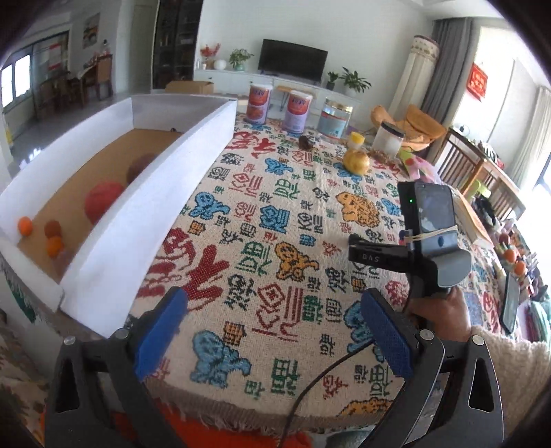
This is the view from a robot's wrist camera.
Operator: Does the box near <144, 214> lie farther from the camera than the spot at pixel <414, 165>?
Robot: No.
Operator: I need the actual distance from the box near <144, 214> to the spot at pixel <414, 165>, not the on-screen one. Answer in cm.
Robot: 67.9 cm.
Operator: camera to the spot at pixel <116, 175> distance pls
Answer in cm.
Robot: 30.9 cm.
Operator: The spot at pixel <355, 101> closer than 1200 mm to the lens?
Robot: No.
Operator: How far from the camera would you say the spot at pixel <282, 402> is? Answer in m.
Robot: 0.151 m.
